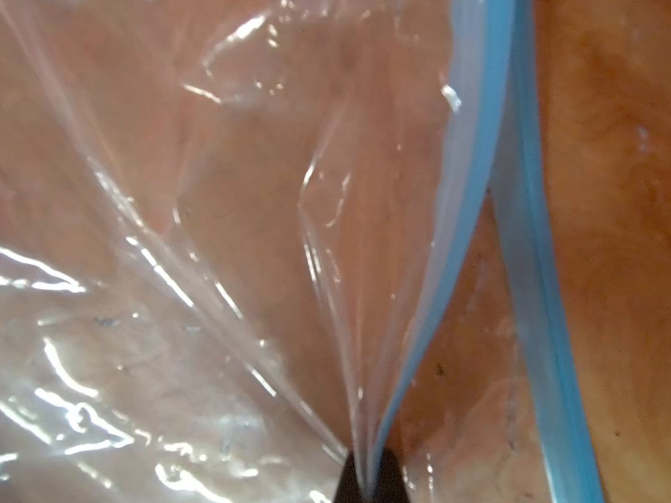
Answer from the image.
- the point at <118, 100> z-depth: 84 mm
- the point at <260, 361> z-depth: 94 mm
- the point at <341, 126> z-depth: 84 mm
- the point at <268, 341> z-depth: 93 mm
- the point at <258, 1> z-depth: 80 mm
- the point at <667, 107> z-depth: 81 mm
